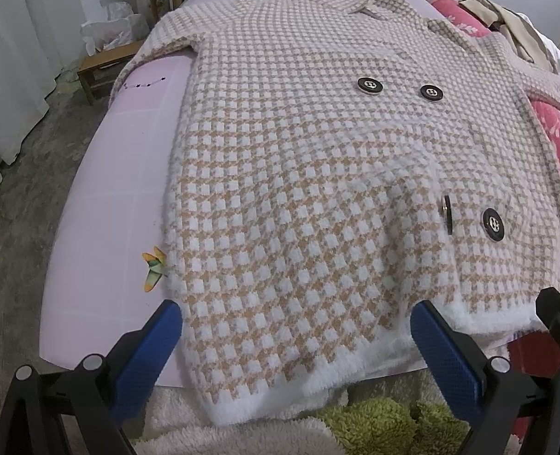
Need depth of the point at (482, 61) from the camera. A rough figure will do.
0.31 metres
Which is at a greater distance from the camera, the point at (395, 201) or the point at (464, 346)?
the point at (395, 201)
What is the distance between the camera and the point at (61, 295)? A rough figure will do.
0.17 metres
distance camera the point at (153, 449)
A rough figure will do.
0.13 metres
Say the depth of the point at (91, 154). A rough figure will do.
0.22 metres
